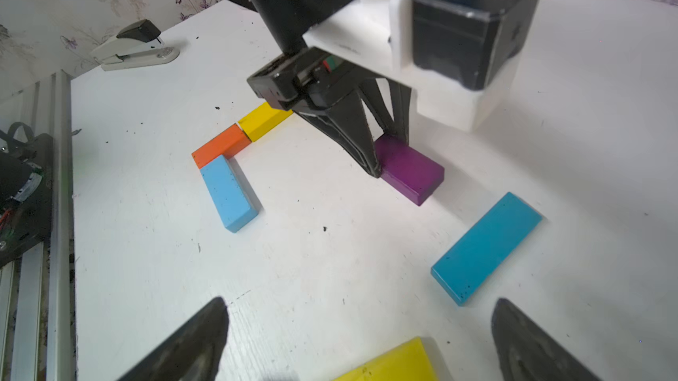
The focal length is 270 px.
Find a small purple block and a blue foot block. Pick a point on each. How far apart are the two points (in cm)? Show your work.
Small purple block: pixel (412, 173), depth ≈ 20.1 cm
Blue foot block: pixel (468, 263), depth ≈ 19.6 cm
Offset across the image ≈ 7.4 cm
Depth offset = 20.1 - 19.6 = 0.5 cm
Total distance = √(offset across the image² + depth offset²) = √(7.4² + 0.5²) = 7.4 cm
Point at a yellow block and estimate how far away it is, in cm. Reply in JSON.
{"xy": [399, 375], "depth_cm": 16.8}
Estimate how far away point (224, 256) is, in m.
0.250
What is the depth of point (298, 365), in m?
0.193
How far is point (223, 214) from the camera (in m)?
0.258
